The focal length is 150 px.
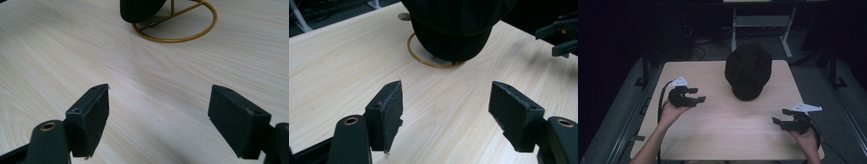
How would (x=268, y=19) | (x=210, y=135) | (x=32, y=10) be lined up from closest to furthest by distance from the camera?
(x=210, y=135)
(x=268, y=19)
(x=32, y=10)

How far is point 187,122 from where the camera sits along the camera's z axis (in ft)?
0.520

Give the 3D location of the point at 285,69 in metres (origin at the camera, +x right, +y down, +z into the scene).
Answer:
(0.175, -0.015, 0.183)

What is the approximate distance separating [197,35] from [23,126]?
277 millimetres

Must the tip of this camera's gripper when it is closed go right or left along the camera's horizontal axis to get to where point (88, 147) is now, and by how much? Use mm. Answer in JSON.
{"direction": "left", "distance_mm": 34}

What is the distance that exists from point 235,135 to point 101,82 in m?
0.175

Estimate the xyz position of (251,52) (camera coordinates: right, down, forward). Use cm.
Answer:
(15.1, -4.2, 20.7)

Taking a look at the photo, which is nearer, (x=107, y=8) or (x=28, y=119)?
(x=28, y=119)

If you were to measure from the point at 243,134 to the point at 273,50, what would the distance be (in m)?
0.202

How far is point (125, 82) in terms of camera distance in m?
0.203

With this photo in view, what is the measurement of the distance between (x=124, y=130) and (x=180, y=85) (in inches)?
3.44

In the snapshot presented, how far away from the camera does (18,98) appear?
21.2 centimetres

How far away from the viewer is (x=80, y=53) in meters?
0.256

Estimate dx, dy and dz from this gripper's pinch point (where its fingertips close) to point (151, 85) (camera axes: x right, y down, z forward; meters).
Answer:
(0.001, -0.001, 0.082)

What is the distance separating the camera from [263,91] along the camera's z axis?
0.553 feet

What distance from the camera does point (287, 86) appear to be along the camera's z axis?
0.550 ft

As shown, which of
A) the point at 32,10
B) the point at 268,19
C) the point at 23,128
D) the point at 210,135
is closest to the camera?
the point at 210,135

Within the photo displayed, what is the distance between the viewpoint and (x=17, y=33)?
33.4 cm

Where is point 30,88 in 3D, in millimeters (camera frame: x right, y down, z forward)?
(-171, 10, 221)

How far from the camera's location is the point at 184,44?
0.235 m

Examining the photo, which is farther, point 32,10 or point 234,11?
point 32,10

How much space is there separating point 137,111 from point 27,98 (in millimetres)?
162

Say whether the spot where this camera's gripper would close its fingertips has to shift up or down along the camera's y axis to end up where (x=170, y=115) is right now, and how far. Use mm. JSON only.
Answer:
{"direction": "down", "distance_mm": 31}

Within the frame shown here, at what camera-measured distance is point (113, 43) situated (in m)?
0.262

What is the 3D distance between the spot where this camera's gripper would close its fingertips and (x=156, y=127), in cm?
6.4
